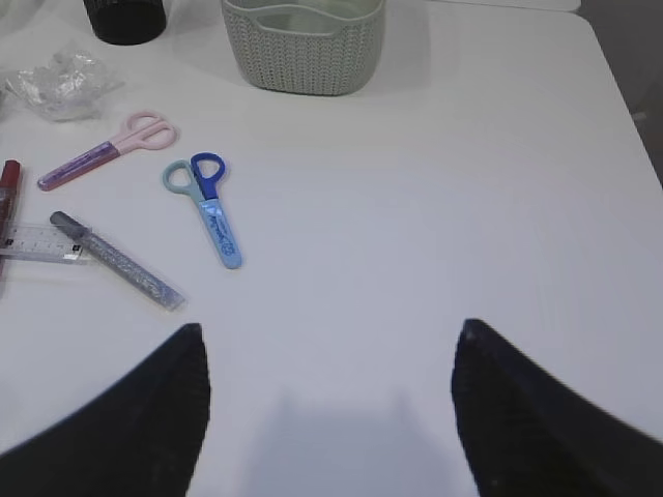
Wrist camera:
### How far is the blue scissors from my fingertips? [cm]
33.3 cm

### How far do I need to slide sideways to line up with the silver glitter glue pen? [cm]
left: 15.9 cm

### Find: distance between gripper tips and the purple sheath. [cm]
39.3 cm

